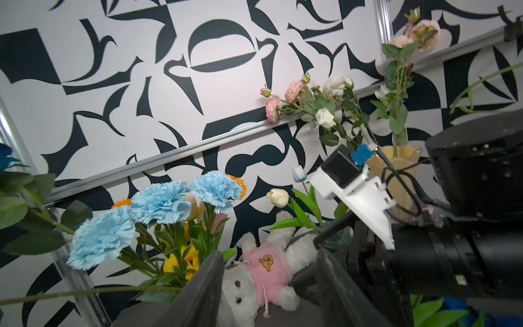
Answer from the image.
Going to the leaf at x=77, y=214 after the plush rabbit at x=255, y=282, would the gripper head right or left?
left
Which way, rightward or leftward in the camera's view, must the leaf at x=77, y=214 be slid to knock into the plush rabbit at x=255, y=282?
rightward
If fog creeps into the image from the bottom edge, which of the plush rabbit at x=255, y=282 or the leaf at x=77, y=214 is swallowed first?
the plush rabbit
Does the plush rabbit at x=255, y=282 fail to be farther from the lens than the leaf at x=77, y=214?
no
